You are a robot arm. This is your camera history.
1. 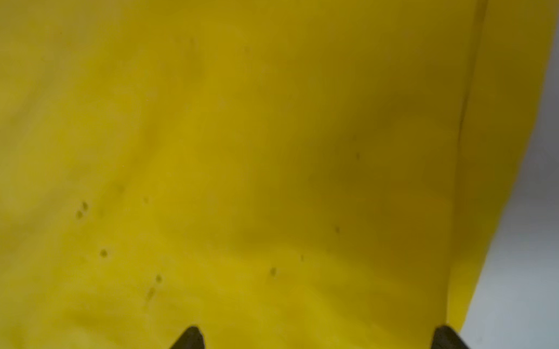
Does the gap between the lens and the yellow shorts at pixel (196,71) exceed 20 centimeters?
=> Nope
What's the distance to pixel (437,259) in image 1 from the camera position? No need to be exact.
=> 14 centimeters
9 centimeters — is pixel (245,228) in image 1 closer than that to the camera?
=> Nope
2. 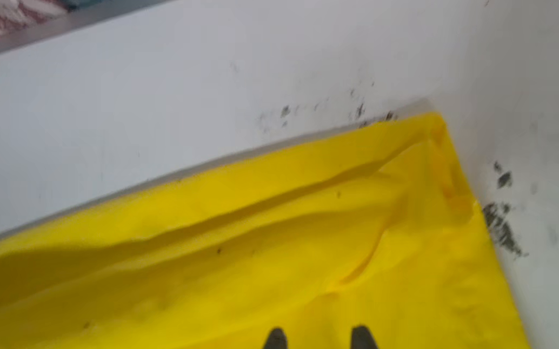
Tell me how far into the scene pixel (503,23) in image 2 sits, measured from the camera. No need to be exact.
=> 21 centimeters
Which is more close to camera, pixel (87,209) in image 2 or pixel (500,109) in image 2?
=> Pixel (500,109) in image 2
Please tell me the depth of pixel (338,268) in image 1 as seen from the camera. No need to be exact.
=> 15 centimeters
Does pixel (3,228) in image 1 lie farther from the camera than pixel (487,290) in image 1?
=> Yep
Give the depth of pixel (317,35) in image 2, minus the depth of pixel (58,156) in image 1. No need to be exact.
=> 10 centimeters
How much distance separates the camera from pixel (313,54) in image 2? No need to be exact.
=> 25 centimeters
